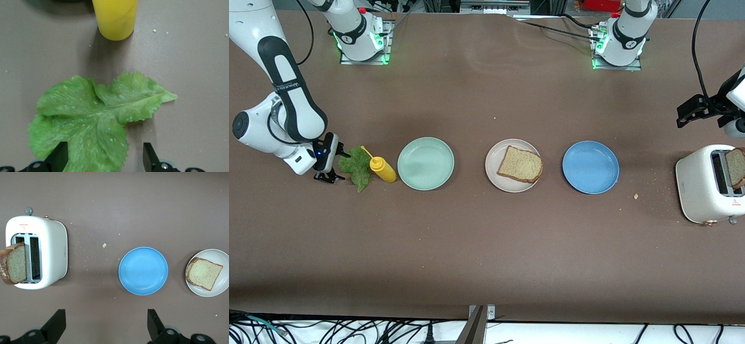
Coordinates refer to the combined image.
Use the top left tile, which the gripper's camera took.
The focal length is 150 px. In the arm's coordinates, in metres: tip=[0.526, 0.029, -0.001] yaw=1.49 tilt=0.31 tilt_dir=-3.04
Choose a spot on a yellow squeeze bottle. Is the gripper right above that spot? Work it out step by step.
Yellow squeeze bottle: pixel (115, 17)
Spot straight below the gripper: (106, 147)
Gap right in the image: about 0.013 m
Gap up in the image: about 0.124 m
Image right, in the arm's axes = (cos(yaw), sin(yaw)) = (cos(1.49), sin(1.49)) = (0.081, 0.997)
Image up, in the arm's axes = (-sin(yaw), cos(yaw)) = (-0.997, 0.081)
Move = gap right * image right + gap up * image up = 0.013 * (0.081, 0.997) + 0.124 * (-0.997, 0.081) = (-0.123, 0.023) m
Goal = tip + move = (0.526, 0.029) + (-0.123, 0.023) = (0.403, 0.052) m
Distance to move = sqrt((-0.123)^2 + 0.023^2) = 0.125 m
Lined up (within 0.02 m)? 0.125 >= 0.02, so no
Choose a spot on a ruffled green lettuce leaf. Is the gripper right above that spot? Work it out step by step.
Ruffled green lettuce leaf: pixel (92, 115)
Spot straight below the gripper: (106, 147)
Gap right in the image: about -0.015 m
Gap up in the image: about 0.035 m
Image right, in the arm's axes = (cos(yaw), sin(yaw)) = (cos(1.49), sin(1.49)) = (0.081, 0.997)
Image up, in the arm's axes = (-sin(yaw), cos(yaw)) = (-0.997, 0.081)
Move = gap right * image right + gap up * image up = -0.015 * (0.081, 0.997) + 0.035 * (-0.997, 0.081) = (-0.036, -0.012) m
Goal = tip + move = (0.526, 0.029) + (-0.036, -0.012) = (0.490, 0.017) m
Distance to move = sqrt((-0.036)^2 + (-0.012)^2) = 0.038 m
Lined up (within 0.02 m)? 0.038 >= 0.02, so no
